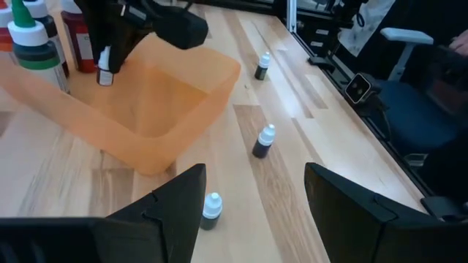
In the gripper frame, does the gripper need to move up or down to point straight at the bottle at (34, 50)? up
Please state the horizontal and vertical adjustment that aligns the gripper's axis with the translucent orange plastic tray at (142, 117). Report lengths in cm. left: 13.4 centimetres / down: 3.0 centimetres
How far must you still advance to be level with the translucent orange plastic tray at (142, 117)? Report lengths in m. around 0.202 metres
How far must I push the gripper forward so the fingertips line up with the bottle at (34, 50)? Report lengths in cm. around 14.8 centimetres
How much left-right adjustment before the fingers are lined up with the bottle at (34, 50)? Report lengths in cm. left: 20.9 centimetres
